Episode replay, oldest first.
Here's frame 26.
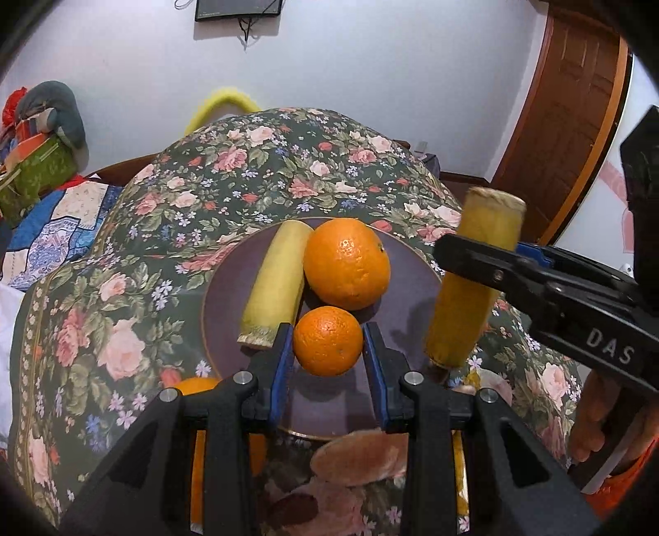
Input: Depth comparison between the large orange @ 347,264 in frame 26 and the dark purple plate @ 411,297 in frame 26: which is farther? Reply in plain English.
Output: For the large orange @ 347,264 in frame 26 versus the dark purple plate @ 411,297 in frame 26, the deeper object is the dark purple plate.
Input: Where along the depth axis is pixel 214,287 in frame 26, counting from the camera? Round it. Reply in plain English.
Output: The distance between the lens and pixel 214,287 in frame 26 is 18 cm.
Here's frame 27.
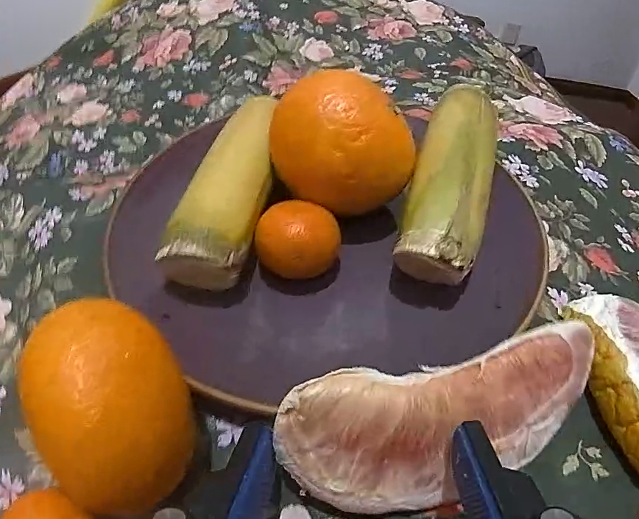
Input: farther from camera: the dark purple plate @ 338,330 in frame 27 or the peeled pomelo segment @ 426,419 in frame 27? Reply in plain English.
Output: Depth comparison of the dark purple plate @ 338,330 in frame 27 and the peeled pomelo segment @ 426,419 in frame 27: the farther is the dark purple plate.
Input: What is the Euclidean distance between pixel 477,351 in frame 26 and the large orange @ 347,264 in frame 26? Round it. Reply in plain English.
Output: The segment joining pixel 477,351 in frame 26 and the large orange @ 347,264 in frame 26 has a length of 14 cm.
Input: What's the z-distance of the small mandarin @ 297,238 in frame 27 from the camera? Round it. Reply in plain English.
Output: The estimated depth of the small mandarin @ 297,238 in frame 27 from the camera is 17 cm.
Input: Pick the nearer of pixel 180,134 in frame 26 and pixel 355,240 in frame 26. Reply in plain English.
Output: Of pixel 180,134 in frame 26 and pixel 355,240 in frame 26, the one in front from the camera's view is pixel 355,240 in frame 26.
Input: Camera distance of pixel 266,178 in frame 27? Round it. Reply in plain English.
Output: Pixel 266,178 in frame 27 appears at a camera distance of 19 cm.
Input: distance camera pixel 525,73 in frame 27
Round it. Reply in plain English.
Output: The camera sees pixel 525,73 in frame 27 at a depth of 48 cm.
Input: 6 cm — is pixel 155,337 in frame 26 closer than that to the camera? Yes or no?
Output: no
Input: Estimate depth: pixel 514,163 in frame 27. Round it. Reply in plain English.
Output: In camera coordinates, pixel 514,163 in frame 27 has a depth of 25 cm.
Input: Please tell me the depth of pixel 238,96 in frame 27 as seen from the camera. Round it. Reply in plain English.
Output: Judging by eye, pixel 238,96 in frame 27 is 39 cm from the camera.
